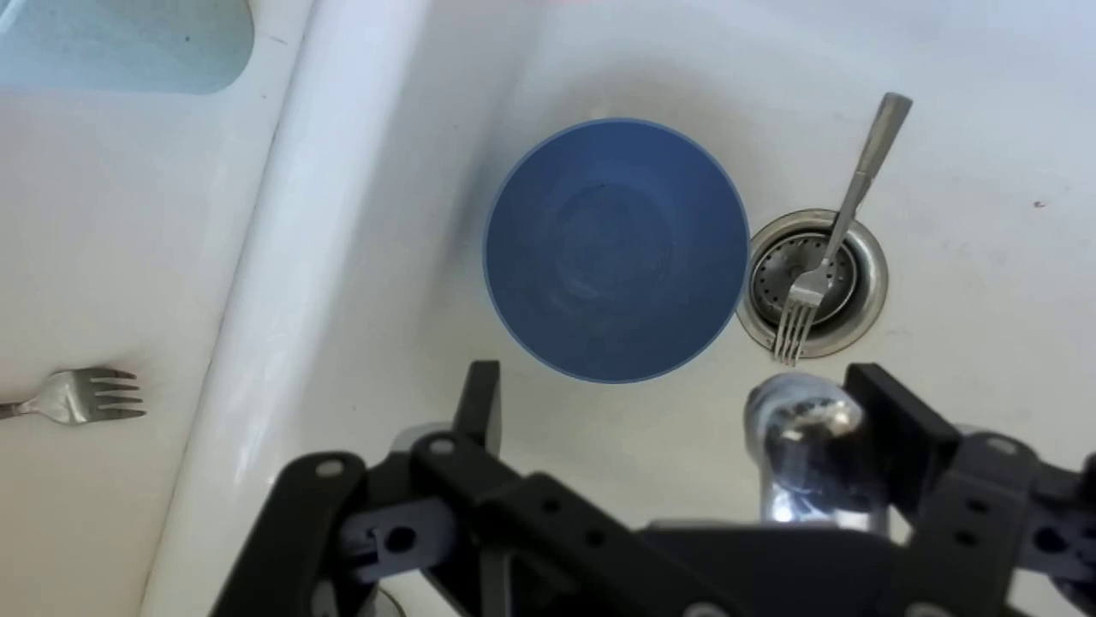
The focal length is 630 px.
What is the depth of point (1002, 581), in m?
0.076
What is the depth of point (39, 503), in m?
0.321
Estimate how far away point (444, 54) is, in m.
0.313
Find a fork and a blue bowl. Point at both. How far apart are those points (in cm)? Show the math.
Fork: at (856, 183), depth ≈ 45.3 cm
Blue bowl: at (616, 248), depth ≈ 46.5 cm
Difference across the image ≈ 17.8 cm
Depth difference = 46.5 − 45.3 = 1.2 cm
Total distance = √(difference across the image² + depth difference²) = √(17.8² + 1.2²) = 17.8 cm
